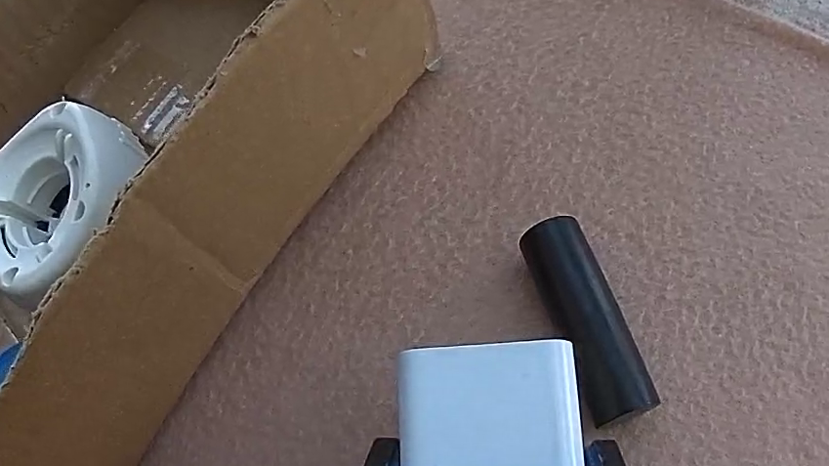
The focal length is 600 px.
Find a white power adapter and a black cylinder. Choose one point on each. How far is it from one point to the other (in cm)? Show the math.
White power adapter: pixel (487, 417), depth ~ 11.0 cm
Black cylinder: pixel (574, 289), depth ~ 14.2 cm
Offset in the image plane ~ 3.2 cm
Depth offset = 14.2 - 11.0 = 3.2 cm
Total distance = sqrt(offset in the image plane**2 + depth offset**2) = sqrt(3.2**2 + 3.2**2) = 4.5 cm
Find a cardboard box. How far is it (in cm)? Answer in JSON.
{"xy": [184, 43], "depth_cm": 20.3}
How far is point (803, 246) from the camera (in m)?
0.154
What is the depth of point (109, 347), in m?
0.116
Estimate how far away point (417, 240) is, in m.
0.166
